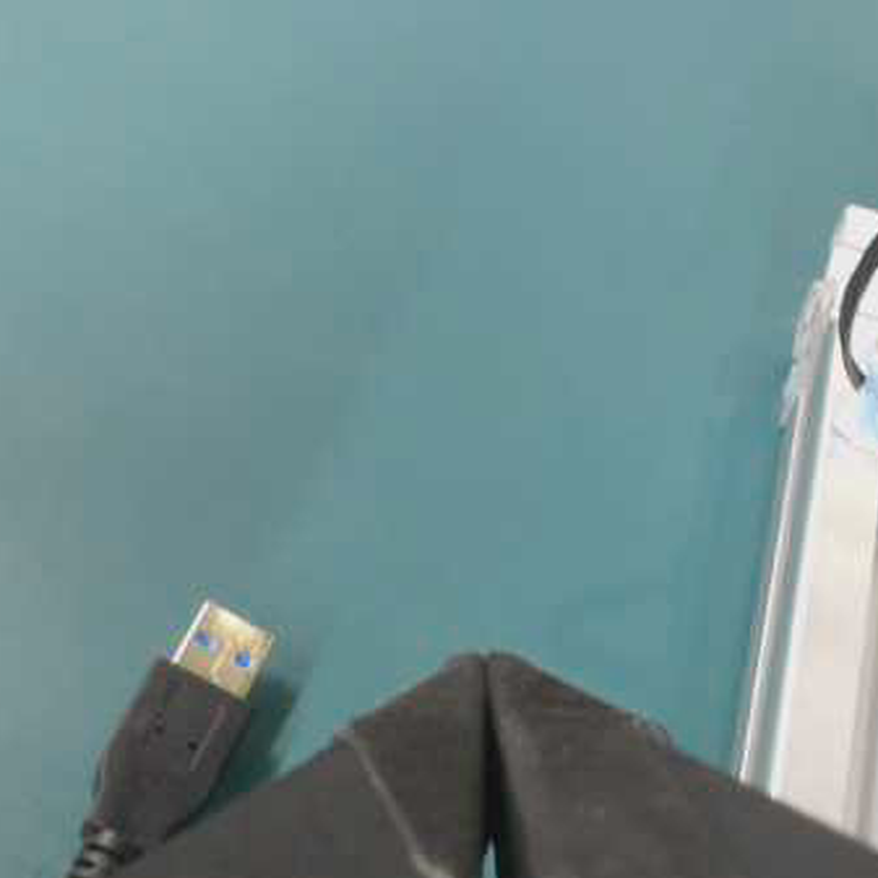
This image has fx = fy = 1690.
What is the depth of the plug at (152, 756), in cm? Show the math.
True size ≈ 1.6 cm
Edges: (113, 735), (213, 790)
Apparent size = sqrt((213 - 113)^2 + (790 - 735)^2) = 114 px
Distance = focal length * true size / apparent size = 1690 * 1.6 / 114 = 23.7 cm
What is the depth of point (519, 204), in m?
0.323
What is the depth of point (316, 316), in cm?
29.9
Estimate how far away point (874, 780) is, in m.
0.232
